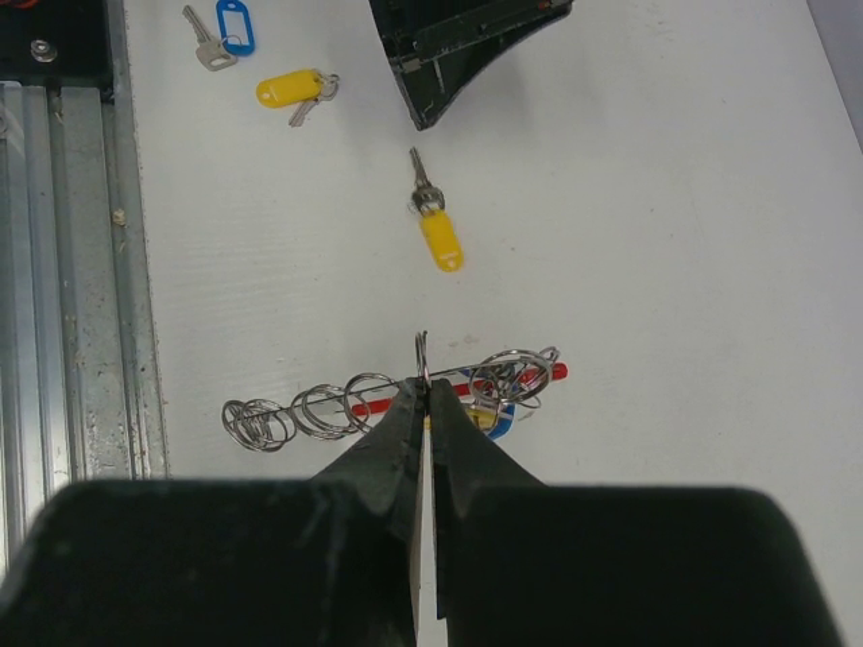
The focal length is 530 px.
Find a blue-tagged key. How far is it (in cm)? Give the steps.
Pixel: (244, 41)
Edge pixels: (219, 30), (251, 24)
Size in the image = √((251 − 219)² + (30 − 24)²) = 33 px
Physical size ≈ 2.3 cm
Depth = focal length × physical size / size in the image = 530 × 2.3 / 33 = 36.9 cm
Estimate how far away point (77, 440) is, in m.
0.29
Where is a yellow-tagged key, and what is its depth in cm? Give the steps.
Pixel: (438, 229)
Edge pixels: (411, 149), (452, 271)
Size in the image = √((452 − 411)² + (271 − 149)²) = 129 px
Physical size ≈ 10.0 cm
Depth = focal length × physical size / size in the image = 530 × 10.0 / 129 = 41.1 cm
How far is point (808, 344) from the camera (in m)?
0.47
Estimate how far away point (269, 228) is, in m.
0.35
